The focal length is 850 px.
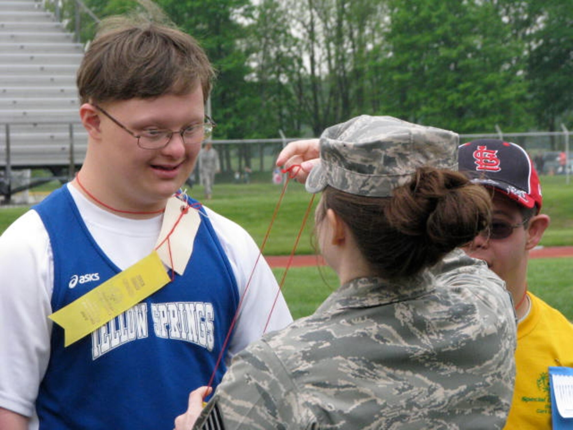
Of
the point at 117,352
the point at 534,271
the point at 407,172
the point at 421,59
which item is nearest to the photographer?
the point at 407,172

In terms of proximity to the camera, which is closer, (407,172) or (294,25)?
(407,172)

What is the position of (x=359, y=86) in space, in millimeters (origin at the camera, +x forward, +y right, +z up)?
(58719, 5052, 8854)

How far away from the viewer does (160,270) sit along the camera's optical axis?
2322 mm

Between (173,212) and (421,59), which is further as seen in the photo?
(421,59)

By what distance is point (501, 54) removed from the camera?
5150 centimetres

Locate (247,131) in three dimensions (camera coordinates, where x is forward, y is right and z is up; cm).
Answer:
(5606, -259, 546)

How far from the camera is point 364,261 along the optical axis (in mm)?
1787

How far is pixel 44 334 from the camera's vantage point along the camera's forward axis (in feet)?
7.20

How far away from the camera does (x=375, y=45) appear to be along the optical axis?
5716 cm

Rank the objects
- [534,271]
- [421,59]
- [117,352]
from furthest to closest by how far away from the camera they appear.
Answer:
[421,59] > [534,271] > [117,352]

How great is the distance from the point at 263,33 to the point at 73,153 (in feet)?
130

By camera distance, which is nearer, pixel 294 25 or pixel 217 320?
pixel 217 320

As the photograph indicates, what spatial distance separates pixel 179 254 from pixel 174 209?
6.7 inches

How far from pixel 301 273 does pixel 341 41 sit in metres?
49.1

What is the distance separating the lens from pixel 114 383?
223cm

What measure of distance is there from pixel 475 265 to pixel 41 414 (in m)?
1.18

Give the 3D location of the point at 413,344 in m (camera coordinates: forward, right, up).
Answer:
(1.74, 0.26, -0.26)

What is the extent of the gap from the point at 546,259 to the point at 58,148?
13.0 metres

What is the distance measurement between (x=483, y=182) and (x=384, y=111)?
2080 inches

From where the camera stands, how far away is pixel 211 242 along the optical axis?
246cm

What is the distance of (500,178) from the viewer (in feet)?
8.62

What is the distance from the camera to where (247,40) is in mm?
58188
